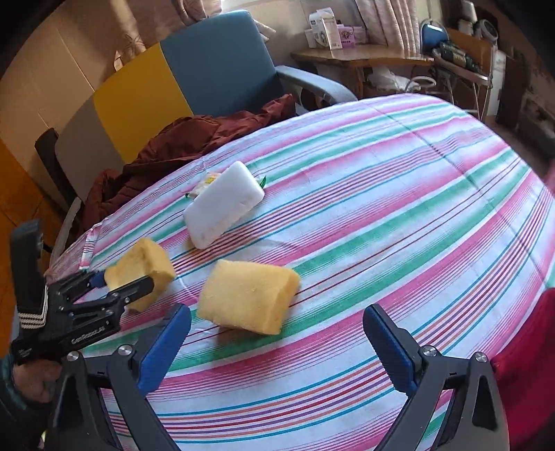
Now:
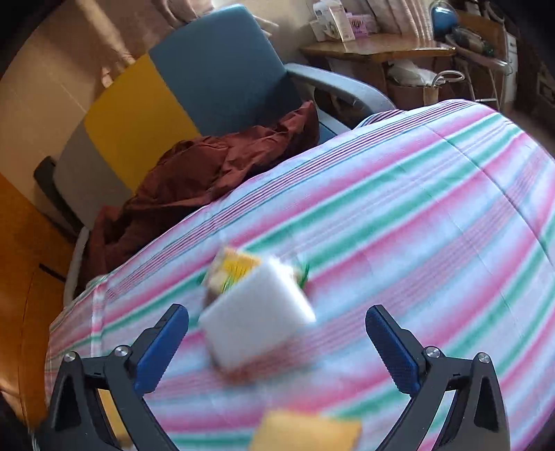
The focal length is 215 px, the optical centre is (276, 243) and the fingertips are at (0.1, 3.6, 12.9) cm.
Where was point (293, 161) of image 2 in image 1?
[266, 128]
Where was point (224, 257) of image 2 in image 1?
[207, 178]
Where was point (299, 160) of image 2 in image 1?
[271, 127]
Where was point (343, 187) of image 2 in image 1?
[296, 141]
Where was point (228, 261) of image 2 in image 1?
[210, 179]
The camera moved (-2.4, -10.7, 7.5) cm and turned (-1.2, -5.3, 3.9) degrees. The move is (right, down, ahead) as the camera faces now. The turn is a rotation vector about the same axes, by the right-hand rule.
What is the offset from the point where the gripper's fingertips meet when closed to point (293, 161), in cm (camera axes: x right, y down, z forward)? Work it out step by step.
In image 1: (266, 128)
Lens distortion: too large to triangulate
Depth ≈ 27.6 cm
Right of the camera ≈ 2.3 cm
Down from the camera ≈ -11.1 cm
Offset = (right, down, depth) - fingertips = (2.3, -11.1, 27.6) - (0.1, 3.6, 12.9) = (2.2, -14.7, 14.7) cm
Between the fingers? no
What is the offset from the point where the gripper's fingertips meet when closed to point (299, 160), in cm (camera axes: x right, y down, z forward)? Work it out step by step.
In image 1: (271, 127)
Lens distortion: too large to triangulate
Depth ≈ 27.2 cm
Right of the camera ≈ 3.2 cm
Down from the camera ≈ -11.2 cm
Offset = (right, down, depth) - fingertips = (3.2, -11.2, 27.2) - (0.1, 3.6, 12.9) = (3.1, -14.8, 14.3) cm
Between the fingers? no
